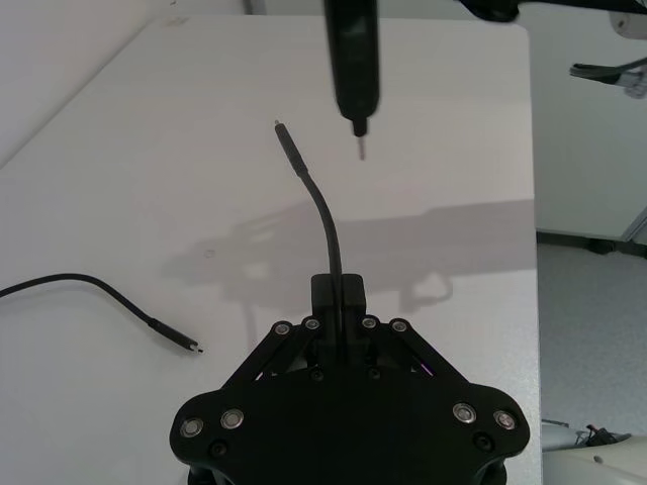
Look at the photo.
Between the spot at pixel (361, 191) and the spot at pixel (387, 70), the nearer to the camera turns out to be the spot at pixel (361, 191).
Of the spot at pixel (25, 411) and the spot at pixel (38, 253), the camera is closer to the spot at pixel (25, 411).
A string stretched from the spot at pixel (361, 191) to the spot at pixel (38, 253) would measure 26.7 centimetres.
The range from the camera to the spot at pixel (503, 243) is 28.8 centimetres.
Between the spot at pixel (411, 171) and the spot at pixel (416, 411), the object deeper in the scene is the spot at pixel (411, 171).
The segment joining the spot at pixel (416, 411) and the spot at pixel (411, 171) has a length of 26.6 centimetres.
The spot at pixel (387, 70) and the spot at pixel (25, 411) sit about 44.1 centimetres from each other.
